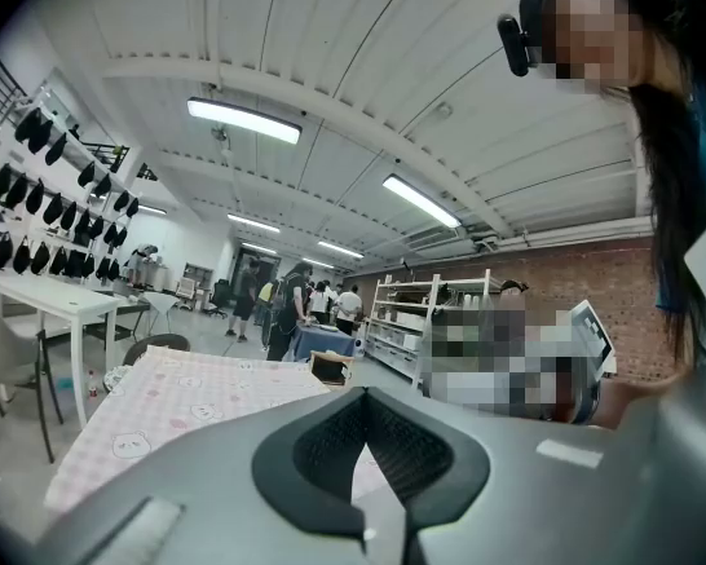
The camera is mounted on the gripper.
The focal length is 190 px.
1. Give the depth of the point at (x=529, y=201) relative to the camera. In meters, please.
1.85 m
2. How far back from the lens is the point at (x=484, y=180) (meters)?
1.88 m
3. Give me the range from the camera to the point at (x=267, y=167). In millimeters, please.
2595 mm
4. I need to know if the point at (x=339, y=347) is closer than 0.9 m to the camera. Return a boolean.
false
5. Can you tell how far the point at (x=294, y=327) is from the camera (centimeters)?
207 cm
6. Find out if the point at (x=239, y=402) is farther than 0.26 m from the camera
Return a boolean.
true
